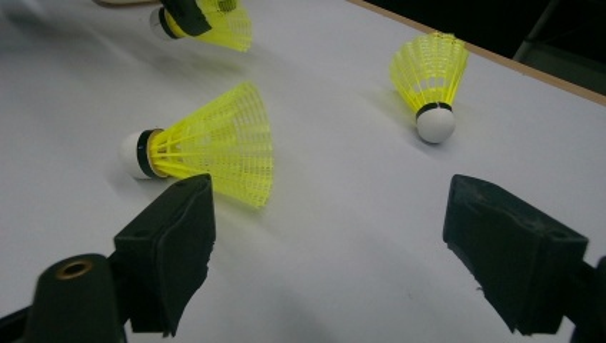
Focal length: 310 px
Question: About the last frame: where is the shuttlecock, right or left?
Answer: Right

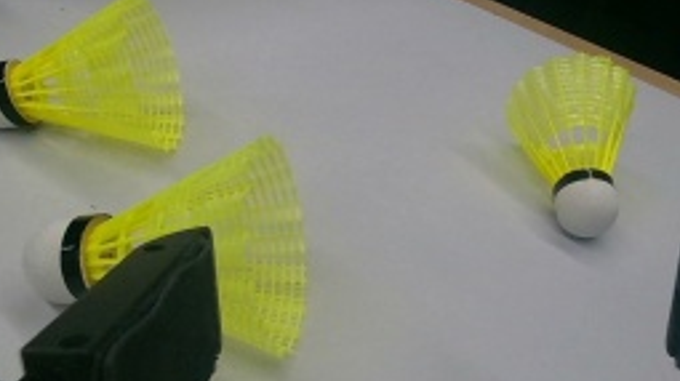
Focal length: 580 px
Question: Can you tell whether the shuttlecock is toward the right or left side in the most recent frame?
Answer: Right

